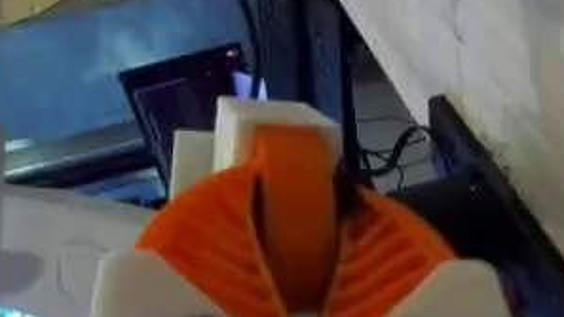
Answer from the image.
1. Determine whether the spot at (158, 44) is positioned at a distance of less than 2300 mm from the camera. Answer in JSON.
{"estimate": false}
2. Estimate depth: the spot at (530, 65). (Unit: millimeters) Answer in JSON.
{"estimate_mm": 343}
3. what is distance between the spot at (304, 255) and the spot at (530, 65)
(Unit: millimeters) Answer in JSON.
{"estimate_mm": 215}
